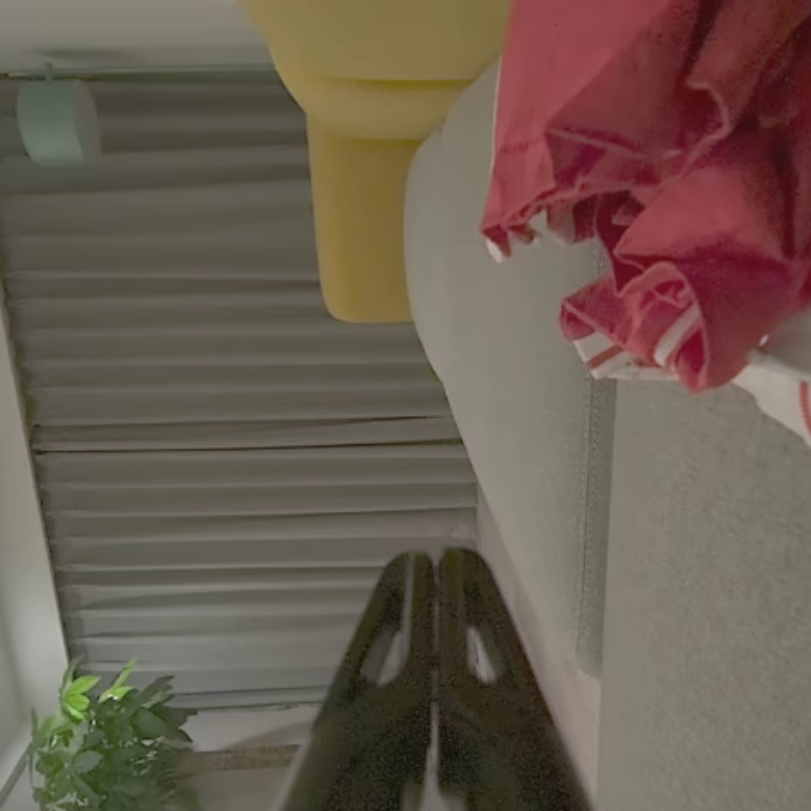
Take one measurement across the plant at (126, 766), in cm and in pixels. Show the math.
Actual size: about 56.2 cm
Edge pixels: (36, 773), (179, 762)
Apparent size = sqrt((179 - 36)^2 + (773 - 762)^2) = 143 px
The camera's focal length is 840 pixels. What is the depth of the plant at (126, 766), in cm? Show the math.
Depth = focal length * actual size / apparent size = 840 * 56.2 / 143 = 330.1 cm
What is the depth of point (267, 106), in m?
3.42
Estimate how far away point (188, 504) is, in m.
3.97
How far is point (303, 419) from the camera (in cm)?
385.8
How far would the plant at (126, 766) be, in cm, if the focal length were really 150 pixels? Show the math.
Depth = focal length * actual size / apparent size = 150 * 56.2 / 143 = 59.0 cm
